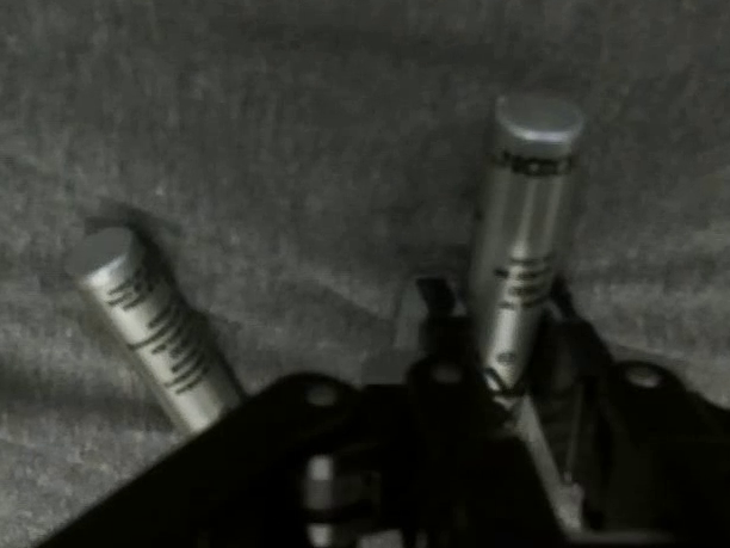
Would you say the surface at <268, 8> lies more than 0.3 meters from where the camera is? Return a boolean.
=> false
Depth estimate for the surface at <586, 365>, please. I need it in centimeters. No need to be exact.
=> 14 centimeters
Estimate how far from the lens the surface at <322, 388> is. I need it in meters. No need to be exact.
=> 0.12 meters
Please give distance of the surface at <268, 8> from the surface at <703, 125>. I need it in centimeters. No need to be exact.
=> 8 centimeters
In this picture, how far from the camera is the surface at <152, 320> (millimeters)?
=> 172 millimeters
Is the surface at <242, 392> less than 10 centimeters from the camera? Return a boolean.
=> false
